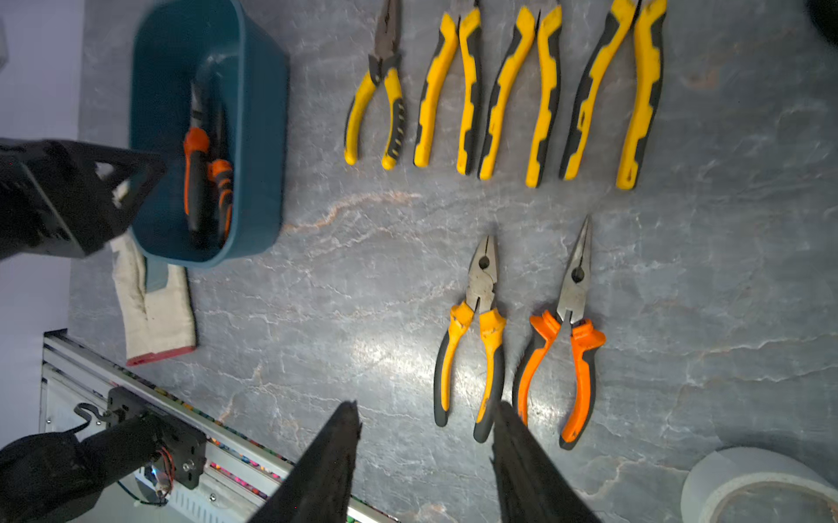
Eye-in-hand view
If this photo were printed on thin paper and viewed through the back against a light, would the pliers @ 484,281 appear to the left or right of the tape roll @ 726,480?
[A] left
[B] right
B
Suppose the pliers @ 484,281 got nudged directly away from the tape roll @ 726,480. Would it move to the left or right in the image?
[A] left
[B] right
A
